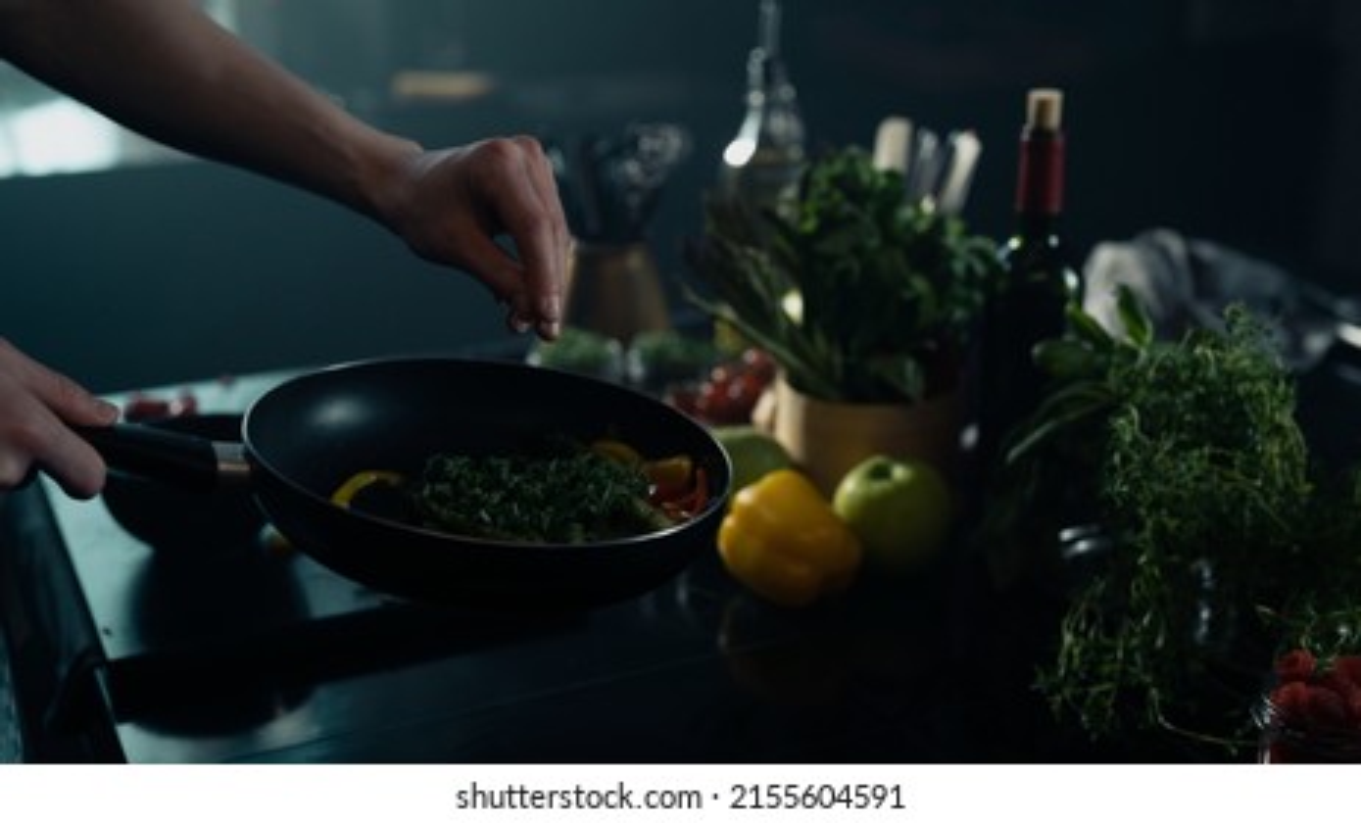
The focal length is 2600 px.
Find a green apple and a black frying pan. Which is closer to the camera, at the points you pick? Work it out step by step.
Green apple: pixel (895, 509), depth ≈ 172.1 cm
Black frying pan: pixel (415, 430), depth ≈ 154.7 cm
Compare the depths: 154.7 < 172.1
Answer: black frying pan
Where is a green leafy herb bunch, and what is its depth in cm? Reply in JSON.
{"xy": [848, 283], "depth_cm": 179.5}
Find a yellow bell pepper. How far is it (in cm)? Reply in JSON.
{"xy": [789, 542], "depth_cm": 168.1}
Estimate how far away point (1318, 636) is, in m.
1.434
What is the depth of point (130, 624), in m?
1.631
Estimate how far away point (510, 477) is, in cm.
147.1
